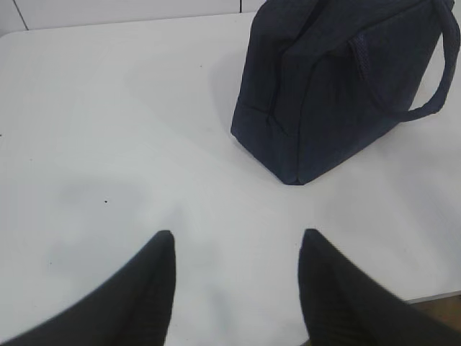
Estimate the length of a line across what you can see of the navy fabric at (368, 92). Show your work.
Real size ≈ 21.8 cm
Opposite edges: (240, 92), (447, 92)
Size in pixels = 447 - 240 = 207 px
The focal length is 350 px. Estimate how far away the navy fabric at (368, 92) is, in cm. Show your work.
Distance = focal length · real size / size in pixels = 350 · 21.8 / 207 = 36.9 cm
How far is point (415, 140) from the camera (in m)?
0.50
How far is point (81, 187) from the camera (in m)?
0.45
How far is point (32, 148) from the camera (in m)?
0.49
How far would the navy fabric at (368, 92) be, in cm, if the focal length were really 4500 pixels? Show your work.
Distance = focal length · real size / size in pixels = 4500 · 21.8 / 207 = 473.9 cm
